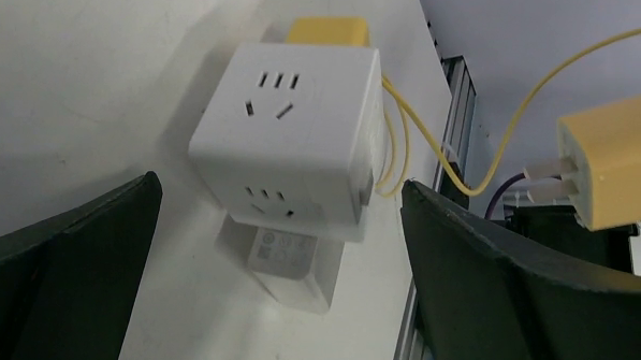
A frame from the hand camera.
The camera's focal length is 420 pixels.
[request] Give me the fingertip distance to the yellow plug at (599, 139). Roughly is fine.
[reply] 104 mm
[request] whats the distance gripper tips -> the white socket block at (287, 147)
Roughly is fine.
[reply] 17 mm
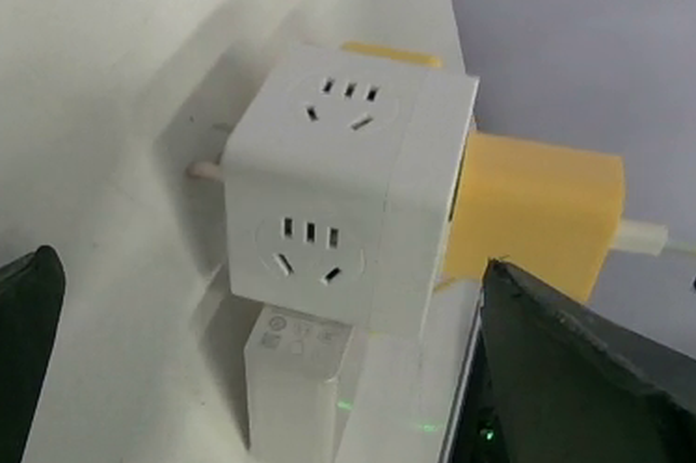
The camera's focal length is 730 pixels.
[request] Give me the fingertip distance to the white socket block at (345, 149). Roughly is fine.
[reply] 54 mm
